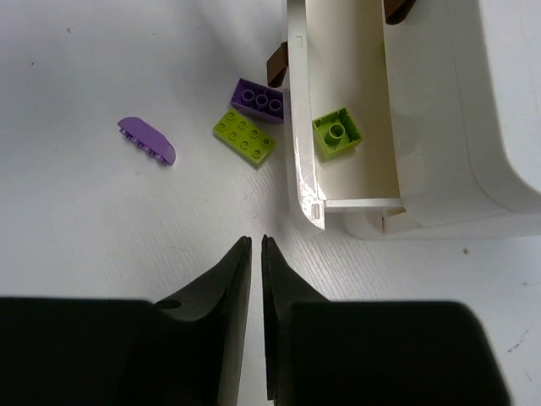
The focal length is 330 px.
Compute the distance along the gripper's forward axis from the finger tips to the lime plate at (244, 138). Measure in inches. Tell me briefly. 8.0 in ahead.
How far ahead of the fingertips, in the direction they point, is the purple brick at (260, 99), in inches? Tell me briefly. About 9.7 in.
Can you confirm the lime plate at (244, 138) lies to the right of the end effector? (Y/N) N
